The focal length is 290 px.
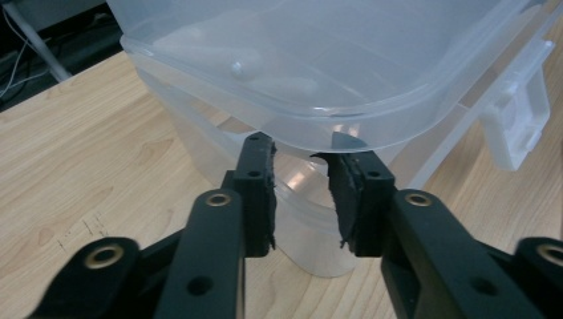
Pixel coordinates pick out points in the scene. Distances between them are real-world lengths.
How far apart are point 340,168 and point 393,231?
0.027m

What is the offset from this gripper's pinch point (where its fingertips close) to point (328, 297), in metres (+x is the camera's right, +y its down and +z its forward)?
(0.021, 0.087, 0.075)

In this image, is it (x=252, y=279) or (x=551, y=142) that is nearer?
(x=252, y=279)

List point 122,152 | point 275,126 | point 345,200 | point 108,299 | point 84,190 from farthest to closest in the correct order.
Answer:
point 122,152, point 84,190, point 275,126, point 345,200, point 108,299

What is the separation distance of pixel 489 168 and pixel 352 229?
22.3cm

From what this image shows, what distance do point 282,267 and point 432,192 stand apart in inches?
5.25

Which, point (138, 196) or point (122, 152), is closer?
point (138, 196)

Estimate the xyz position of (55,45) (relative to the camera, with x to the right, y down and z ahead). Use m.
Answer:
(-1.295, -0.650, 1.634)

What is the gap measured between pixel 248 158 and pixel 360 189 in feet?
0.116

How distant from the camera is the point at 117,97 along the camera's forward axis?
0.319 m

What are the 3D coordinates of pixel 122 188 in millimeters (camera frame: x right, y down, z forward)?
(-136, 24, 246)

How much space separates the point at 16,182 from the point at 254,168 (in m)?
0.284

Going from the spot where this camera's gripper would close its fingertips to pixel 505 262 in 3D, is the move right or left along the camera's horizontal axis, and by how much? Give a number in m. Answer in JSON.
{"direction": "right", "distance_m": 0.039}

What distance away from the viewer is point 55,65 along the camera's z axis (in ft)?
4.376

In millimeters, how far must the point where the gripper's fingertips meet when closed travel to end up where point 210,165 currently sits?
131

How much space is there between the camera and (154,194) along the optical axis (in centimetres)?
24.1

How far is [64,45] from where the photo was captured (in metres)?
1.630

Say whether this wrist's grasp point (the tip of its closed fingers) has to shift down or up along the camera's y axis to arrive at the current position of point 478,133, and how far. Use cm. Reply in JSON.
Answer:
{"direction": "up", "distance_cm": 2.6}

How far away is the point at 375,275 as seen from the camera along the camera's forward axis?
0.194m

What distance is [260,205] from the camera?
0.082 m

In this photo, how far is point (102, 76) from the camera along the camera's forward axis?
1.127 feet

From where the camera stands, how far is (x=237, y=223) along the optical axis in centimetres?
6.7

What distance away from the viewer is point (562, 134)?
0.259 metres

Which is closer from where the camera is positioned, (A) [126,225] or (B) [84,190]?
(A) [126,225]

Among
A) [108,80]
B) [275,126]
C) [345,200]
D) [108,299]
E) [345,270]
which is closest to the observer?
[108,299]

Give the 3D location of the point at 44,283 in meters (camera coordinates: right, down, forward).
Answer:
(-0.166, 0.087, 0.200)

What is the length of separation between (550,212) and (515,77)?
0.407ft
